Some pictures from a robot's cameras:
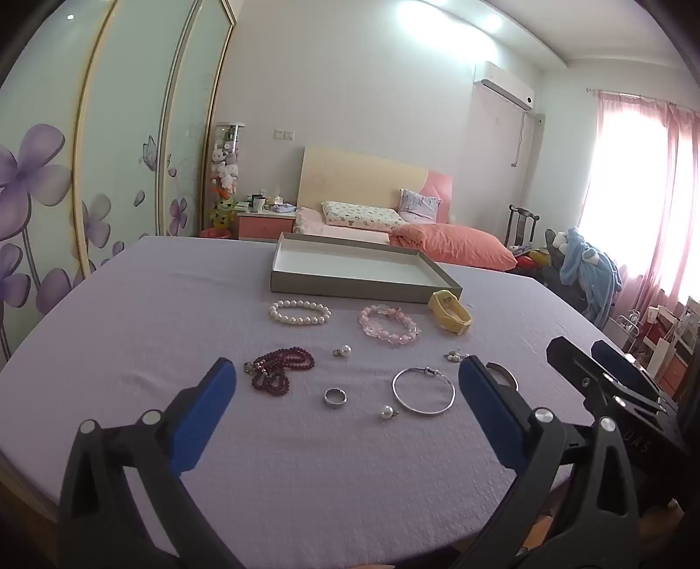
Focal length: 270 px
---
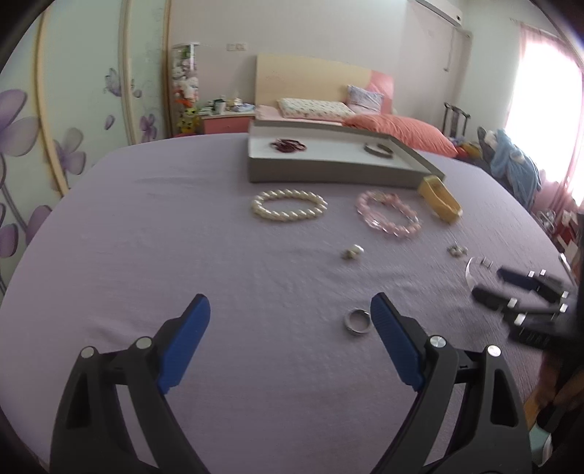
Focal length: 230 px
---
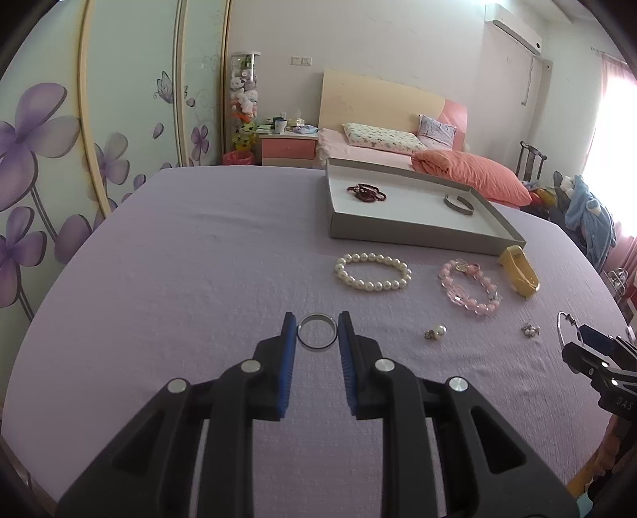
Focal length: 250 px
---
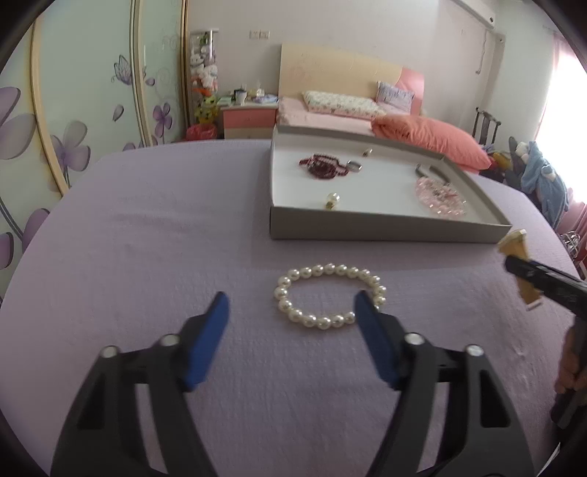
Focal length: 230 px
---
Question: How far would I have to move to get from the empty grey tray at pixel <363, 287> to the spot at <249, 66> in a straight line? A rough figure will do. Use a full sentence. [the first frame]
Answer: From the empty grey tray at pixel <363, 287> to the spot at <249, 66> it is 8 ft.

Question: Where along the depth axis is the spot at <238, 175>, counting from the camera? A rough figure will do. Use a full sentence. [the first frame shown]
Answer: Seen from the camera, the spot at <238, 175> lies at a depth of 7 ft.

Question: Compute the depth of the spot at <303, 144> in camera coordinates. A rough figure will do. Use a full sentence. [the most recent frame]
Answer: The photo places the spot at <303, 144> at a depth of 1 ft.

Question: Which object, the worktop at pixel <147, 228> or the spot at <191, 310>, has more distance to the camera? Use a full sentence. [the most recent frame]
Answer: Of the worktop at pixel <147, 228> and the spot at <191, 310>, the one sitting further away is the worktop at pixel <147, 228>.

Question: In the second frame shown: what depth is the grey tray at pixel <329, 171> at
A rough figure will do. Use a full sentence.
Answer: The distance from the camera to the grey tray at pixel <329, 171> is 1 ft.

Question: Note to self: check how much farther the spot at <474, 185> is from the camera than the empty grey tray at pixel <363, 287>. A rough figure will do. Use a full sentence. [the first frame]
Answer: Behind the empty grey tray at pixel <363, 287>, at a greater camera distance, sits the spot at <474, 185>, by 7 ft.

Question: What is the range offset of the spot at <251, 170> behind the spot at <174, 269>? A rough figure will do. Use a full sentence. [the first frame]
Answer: From the camera, the spot at <251, 170> is more distant than the spot at <174, 269> by 6 ft.

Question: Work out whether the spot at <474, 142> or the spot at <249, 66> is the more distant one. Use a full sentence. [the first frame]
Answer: Of the two, the spot at <474, 142> and the spot at <249, 66>, the farther is the spot at <474, 142>.

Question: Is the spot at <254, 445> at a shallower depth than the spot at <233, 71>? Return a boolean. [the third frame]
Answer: True

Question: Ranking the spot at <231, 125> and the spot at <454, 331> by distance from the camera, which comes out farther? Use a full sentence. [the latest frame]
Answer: Out of the spot at <231, 125> and the spot at <454, 331>, the one further from the camera is the spot at <231, 125>.

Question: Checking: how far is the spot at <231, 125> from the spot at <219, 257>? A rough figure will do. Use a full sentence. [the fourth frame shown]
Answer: Measured in 3D, the distance from the spot at <231, 125> to the spot at <219, 257> is 6 ft.

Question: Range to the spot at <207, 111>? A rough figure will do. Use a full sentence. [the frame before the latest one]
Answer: Relative to the camera, the spot at <207, 111> sits at a depth of 5 ft.

